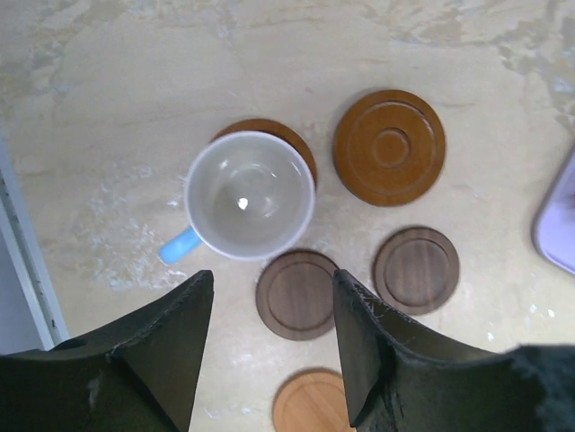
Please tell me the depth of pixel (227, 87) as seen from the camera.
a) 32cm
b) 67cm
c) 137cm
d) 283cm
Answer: a)
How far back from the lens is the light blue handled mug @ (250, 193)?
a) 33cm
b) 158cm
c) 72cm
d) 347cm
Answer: a)
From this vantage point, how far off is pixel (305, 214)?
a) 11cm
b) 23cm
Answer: b)
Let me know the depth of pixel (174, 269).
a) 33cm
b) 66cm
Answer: a)
